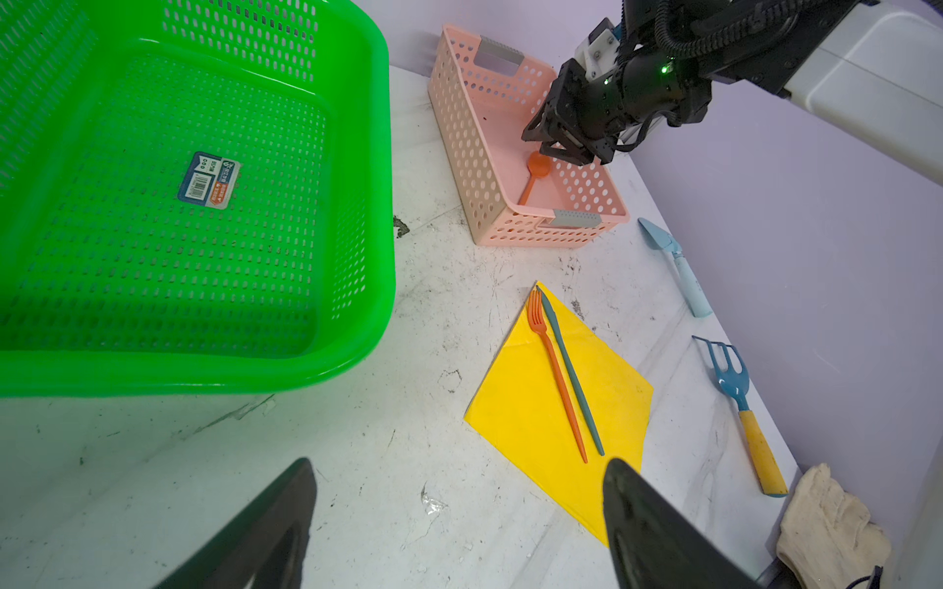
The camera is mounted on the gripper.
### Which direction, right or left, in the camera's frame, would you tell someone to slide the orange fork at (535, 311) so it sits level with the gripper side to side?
left

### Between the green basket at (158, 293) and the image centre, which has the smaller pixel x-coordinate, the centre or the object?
the object

